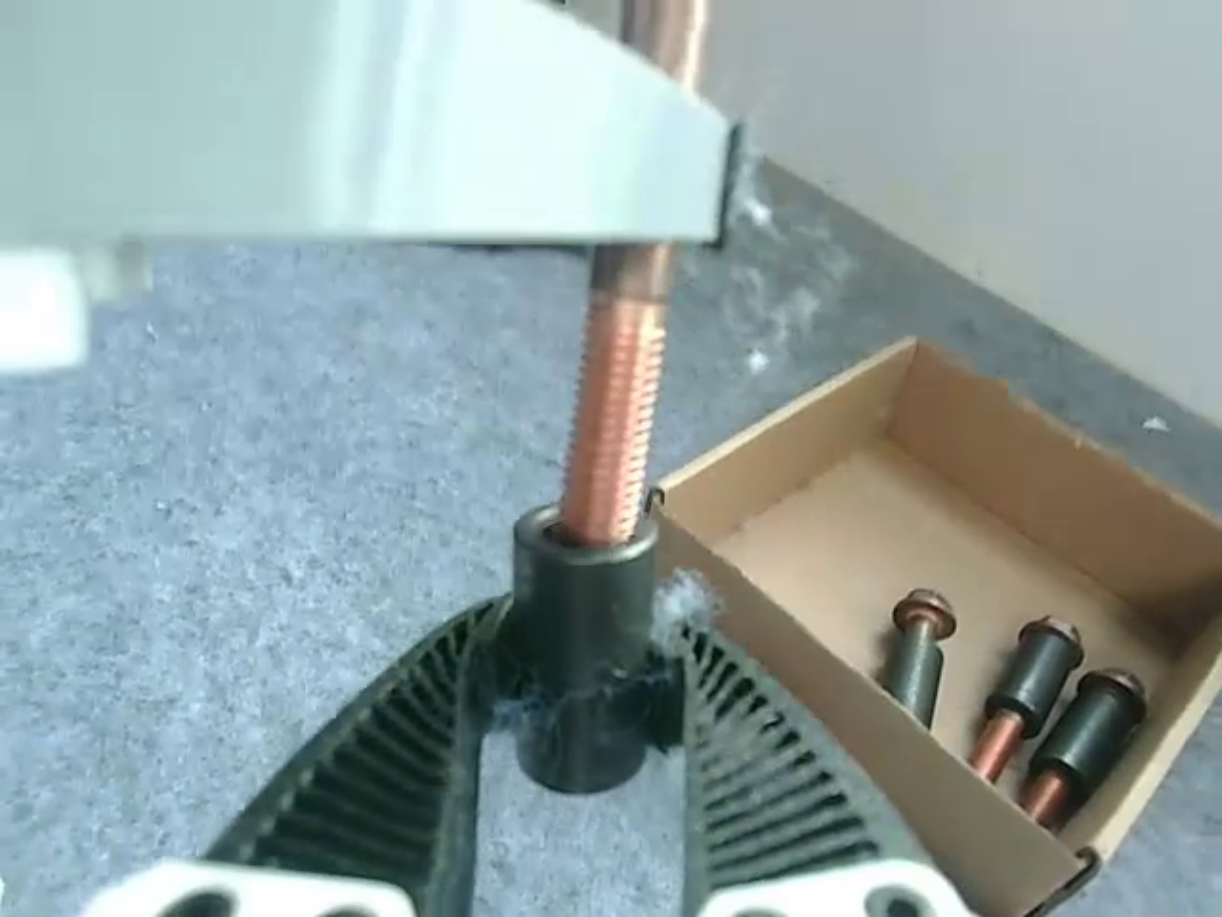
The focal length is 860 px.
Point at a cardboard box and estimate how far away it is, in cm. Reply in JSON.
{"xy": [909, 476], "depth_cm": 36.2}
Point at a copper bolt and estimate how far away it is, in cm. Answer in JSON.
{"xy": [631, 285], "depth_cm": 9.5}
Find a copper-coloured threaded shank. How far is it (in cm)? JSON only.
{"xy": [1045, 797], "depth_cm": 25.2}
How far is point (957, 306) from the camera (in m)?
0.48
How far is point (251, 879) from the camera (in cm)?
7.1
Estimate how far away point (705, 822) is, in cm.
8.7
